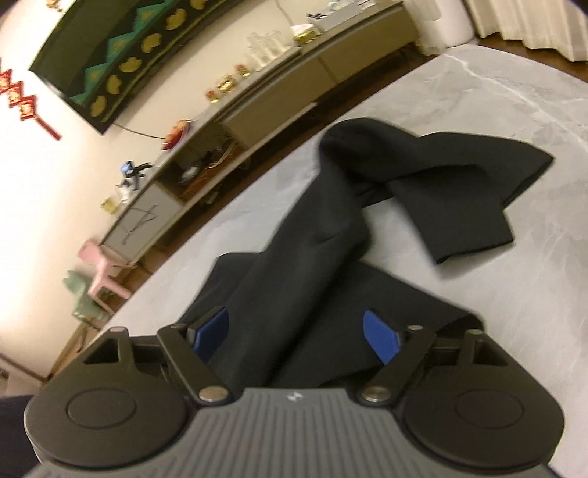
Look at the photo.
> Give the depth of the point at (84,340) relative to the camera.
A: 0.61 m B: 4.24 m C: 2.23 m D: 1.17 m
C
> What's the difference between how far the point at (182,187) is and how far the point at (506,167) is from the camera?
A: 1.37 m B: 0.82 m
A
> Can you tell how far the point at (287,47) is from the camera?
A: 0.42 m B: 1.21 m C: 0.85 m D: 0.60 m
B
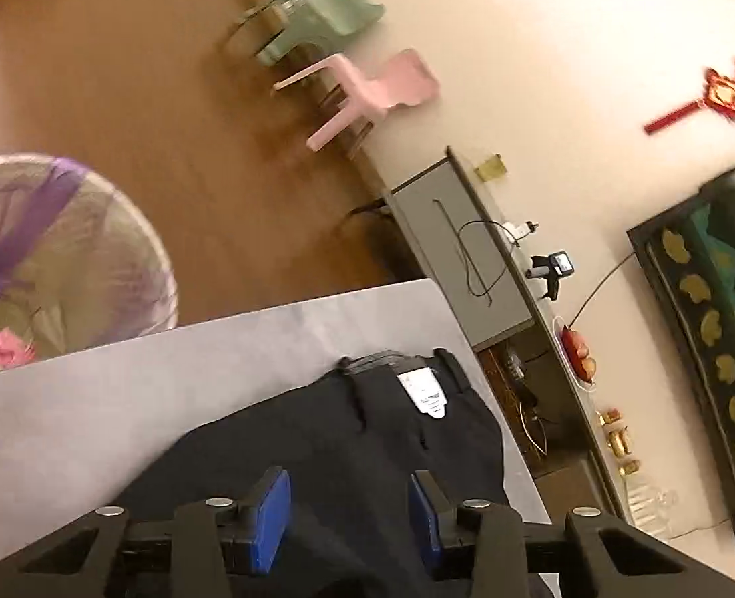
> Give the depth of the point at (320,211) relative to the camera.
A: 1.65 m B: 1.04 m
A
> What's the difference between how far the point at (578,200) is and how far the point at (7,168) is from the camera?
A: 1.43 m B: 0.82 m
A
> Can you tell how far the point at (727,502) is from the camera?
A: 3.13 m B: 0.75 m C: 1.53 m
C
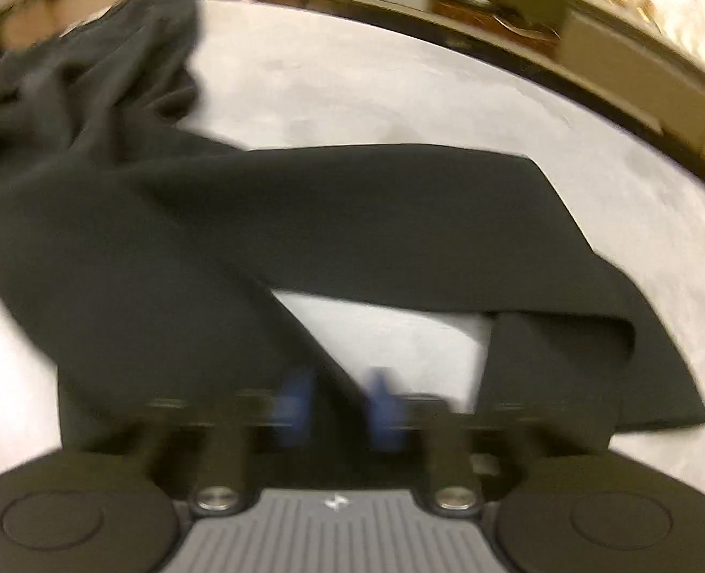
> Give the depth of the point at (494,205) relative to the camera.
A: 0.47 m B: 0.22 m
B
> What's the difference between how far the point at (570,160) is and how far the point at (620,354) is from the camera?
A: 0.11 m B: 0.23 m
A
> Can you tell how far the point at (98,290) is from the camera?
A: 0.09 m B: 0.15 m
B
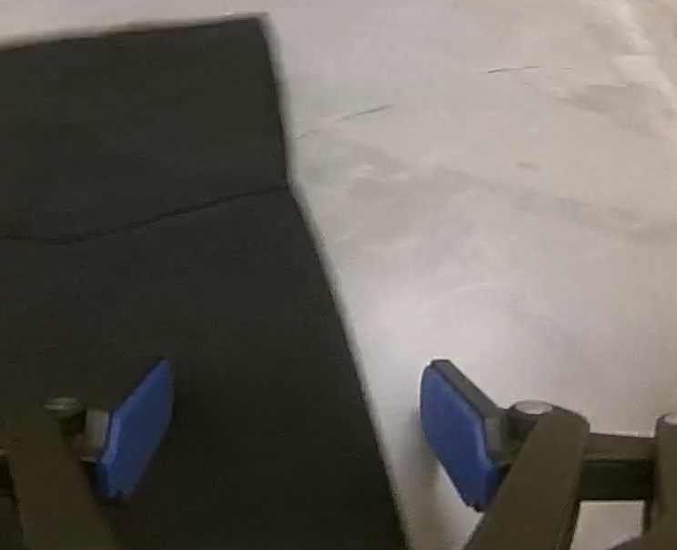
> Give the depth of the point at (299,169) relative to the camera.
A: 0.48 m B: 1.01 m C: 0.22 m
C
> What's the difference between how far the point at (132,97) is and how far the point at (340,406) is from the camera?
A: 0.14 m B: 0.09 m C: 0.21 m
B
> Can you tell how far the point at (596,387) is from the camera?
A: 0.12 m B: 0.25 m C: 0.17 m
C
